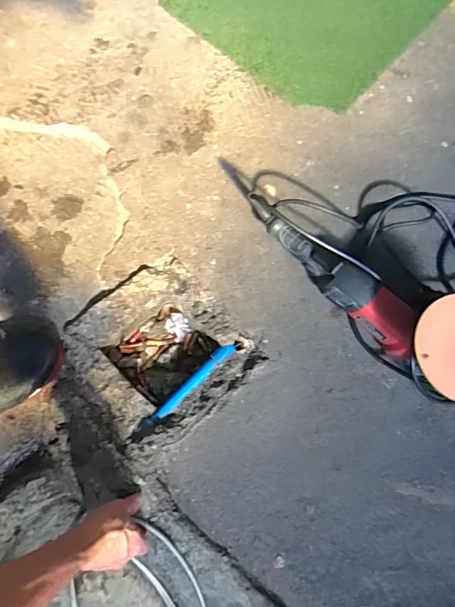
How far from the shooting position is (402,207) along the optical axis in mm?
771

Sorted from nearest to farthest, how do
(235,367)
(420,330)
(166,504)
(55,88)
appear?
(420,330) < (166,504) < (235,367) < (55,88)

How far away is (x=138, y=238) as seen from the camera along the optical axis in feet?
2.51

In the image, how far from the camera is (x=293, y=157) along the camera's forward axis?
81.3cm

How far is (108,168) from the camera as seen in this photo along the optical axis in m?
0.81

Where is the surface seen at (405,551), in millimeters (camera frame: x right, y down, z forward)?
(262, 365, 599)

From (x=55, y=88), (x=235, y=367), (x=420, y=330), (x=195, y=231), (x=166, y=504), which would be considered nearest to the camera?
(x=420, y=330)

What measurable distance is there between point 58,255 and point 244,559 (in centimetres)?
56.6

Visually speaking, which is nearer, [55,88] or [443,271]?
[443,271]

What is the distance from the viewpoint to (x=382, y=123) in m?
0.83

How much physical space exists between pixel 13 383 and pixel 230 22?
0.78 meters

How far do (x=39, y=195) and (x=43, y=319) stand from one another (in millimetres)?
226

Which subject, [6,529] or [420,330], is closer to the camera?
[420,330]

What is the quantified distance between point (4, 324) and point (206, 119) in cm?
50.8

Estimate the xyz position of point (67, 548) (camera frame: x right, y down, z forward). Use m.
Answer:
(-0.163, 0.252, 0.434)

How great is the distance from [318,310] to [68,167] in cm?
50.8

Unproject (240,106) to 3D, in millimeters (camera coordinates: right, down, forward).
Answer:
(28, -366, 841)

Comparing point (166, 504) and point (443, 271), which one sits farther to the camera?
point (443, 271)

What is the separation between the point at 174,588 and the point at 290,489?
214mm

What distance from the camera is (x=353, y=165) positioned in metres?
0.80

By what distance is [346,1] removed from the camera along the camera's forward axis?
90.7 centimetres

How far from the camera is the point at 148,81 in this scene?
85.4 centimetres

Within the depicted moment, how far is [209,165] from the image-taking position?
805 mm
